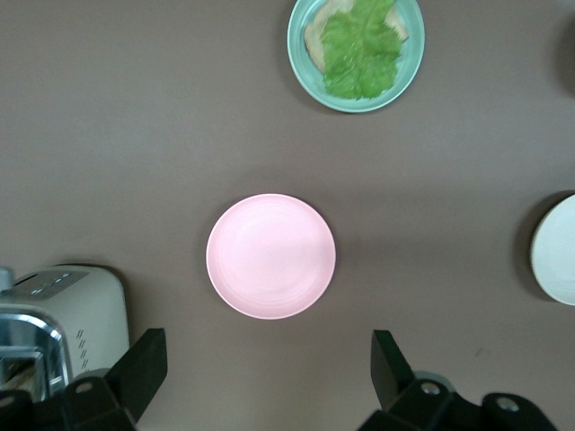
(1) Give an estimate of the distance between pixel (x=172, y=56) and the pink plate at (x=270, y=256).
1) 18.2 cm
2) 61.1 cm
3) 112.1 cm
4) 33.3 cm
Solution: 4
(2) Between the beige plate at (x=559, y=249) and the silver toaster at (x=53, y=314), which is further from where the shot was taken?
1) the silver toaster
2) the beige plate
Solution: 2
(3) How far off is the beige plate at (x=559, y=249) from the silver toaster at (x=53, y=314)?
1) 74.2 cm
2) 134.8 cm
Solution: 1
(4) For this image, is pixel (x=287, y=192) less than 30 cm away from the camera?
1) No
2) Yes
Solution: 1
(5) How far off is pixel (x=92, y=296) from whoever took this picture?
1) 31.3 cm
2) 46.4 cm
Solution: 2
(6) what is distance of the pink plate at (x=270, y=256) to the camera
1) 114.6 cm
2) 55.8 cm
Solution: 2
